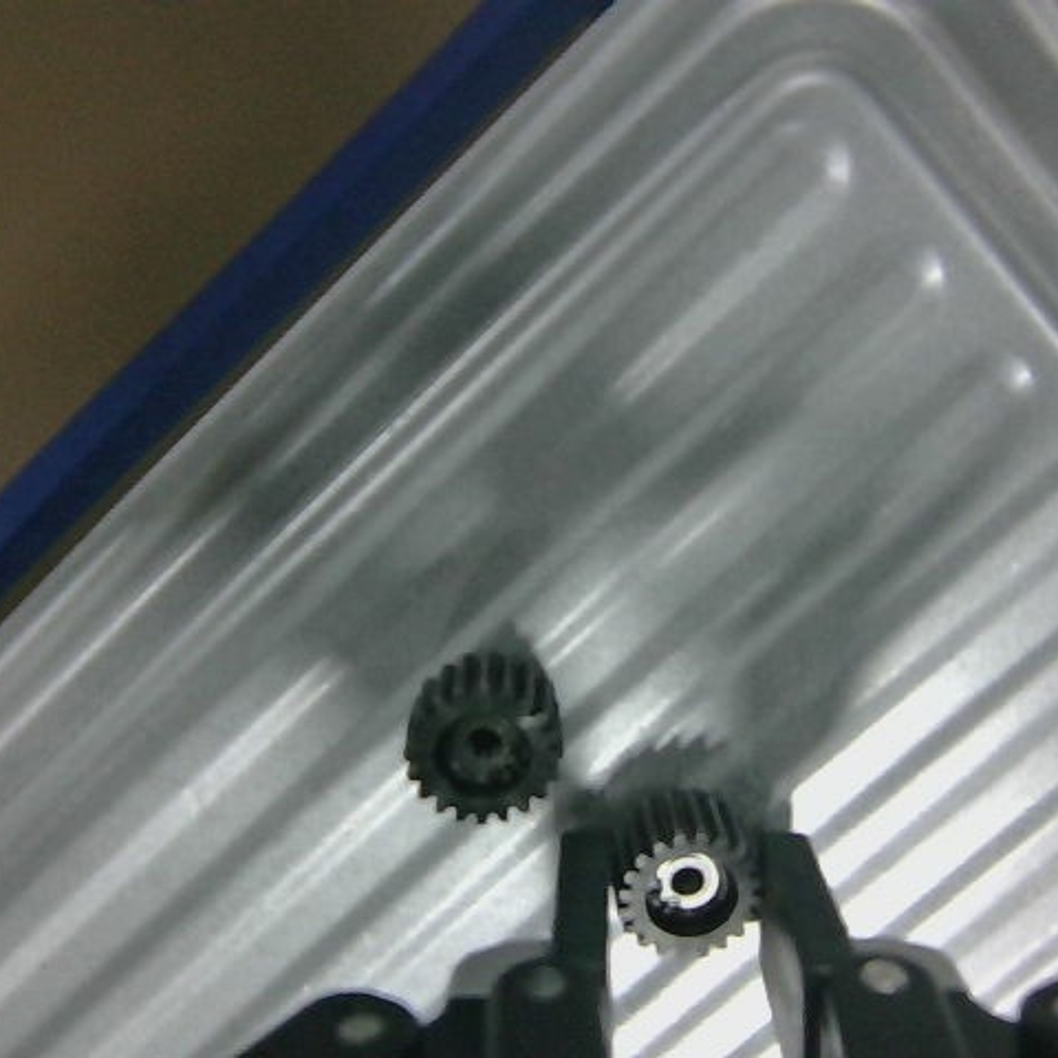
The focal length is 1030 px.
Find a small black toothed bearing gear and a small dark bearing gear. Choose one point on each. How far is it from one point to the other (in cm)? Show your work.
Small black toothed bearing gear: at (483, 748), depth ≈ 14.1 cm
Small dark bearing gear: at (688, 880), depth ≈ 14.7 cm
Offset across the image ≈ 3.5 cm
Depth offset = 14.7 - 14.1 = 0.6 cm
Distance = √(offset across the image² + depth offset²) = √(3.5² + 0.6²) = 3.6 cm
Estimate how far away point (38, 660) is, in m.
0.14
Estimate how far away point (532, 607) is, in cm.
14.6
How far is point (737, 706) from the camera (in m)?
0.15
